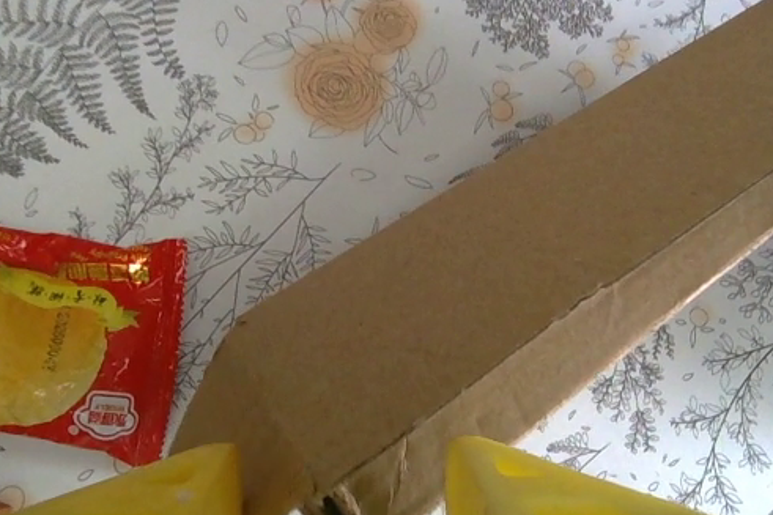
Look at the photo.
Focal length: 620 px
Hey, is the red-yellow packet off to the left of your fingertips? (yes/no)
Yes.
Is the Euclidean distance from the gripper fingertips to the box seen at 471,317 greater than 21 mm? (yes/no)
Yes.
To reach where the red-yellow packet sits, must the box seen at 471,317 move closer to the camera or farther from the camera?
Farther.
